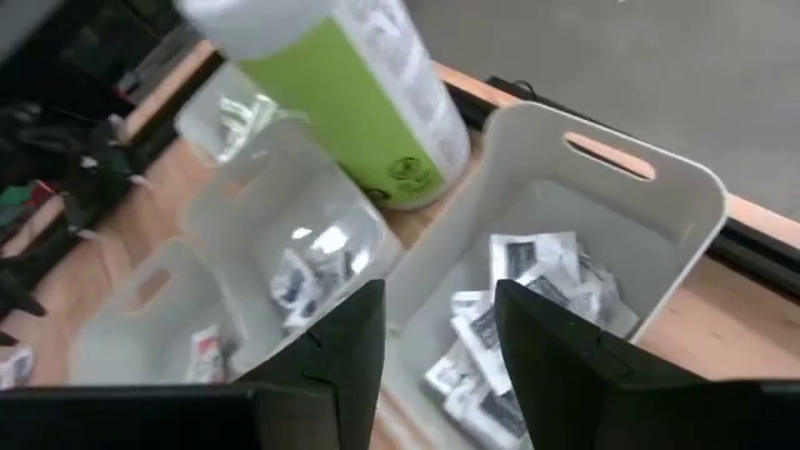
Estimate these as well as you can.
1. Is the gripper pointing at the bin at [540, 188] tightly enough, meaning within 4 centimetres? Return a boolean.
False
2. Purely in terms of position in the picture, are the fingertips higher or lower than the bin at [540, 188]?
Lower
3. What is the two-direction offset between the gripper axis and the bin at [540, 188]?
Right 8.9 centimetres and down 2.6 centimetres
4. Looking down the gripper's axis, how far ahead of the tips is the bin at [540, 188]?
~19.9 centimetres
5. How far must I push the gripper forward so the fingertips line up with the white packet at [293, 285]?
~22.1 centimetres
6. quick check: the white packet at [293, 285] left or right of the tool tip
Left
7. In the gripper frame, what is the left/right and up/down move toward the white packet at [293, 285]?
Left 11.3 centimetres and down 12.2 centimetres
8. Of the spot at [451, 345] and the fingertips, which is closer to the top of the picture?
The fingertips
